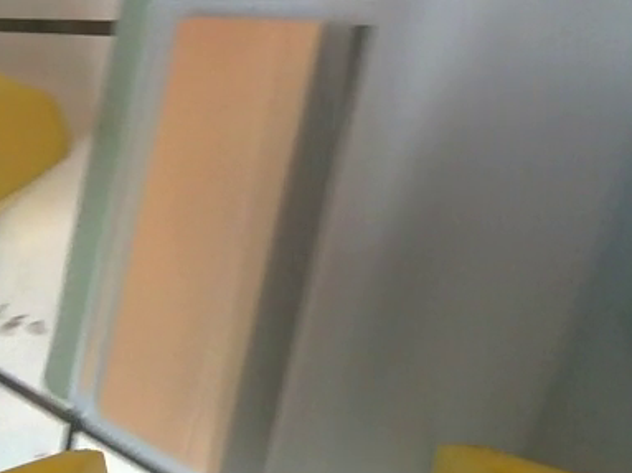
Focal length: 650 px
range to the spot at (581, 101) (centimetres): 9
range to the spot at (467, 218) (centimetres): 9
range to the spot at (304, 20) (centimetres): 12
